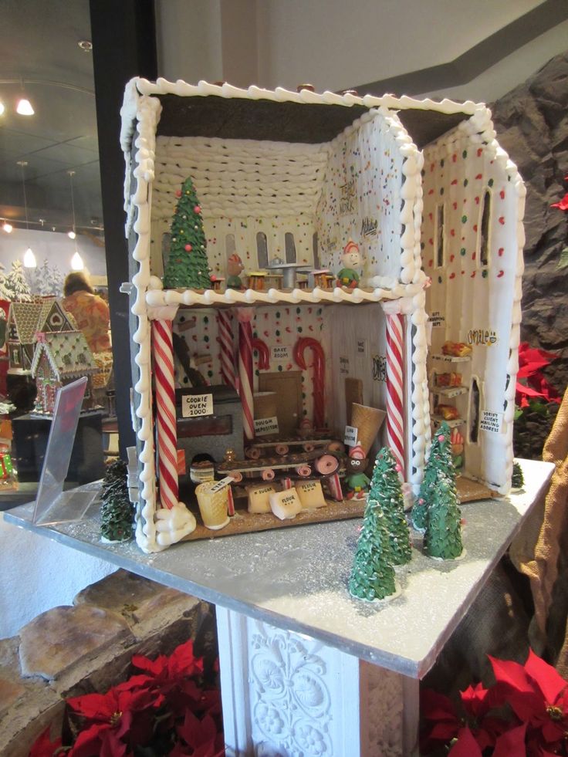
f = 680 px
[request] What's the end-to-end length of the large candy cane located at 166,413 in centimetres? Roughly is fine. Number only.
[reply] 28
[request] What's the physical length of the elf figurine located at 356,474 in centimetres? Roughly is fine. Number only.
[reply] 9
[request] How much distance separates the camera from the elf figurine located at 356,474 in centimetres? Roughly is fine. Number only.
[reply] 114
